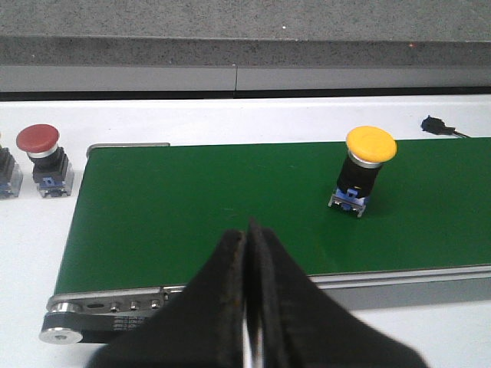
A point further along the ray from the yellow button at (370, 143) past the red button at (36, 138) lies on which side of the red button at (36, 138), right or left? Left
If the yellow button at (370, 143) tows the red button at (36, 138) behind it, which way is the pair heading in the image, right or left? Right
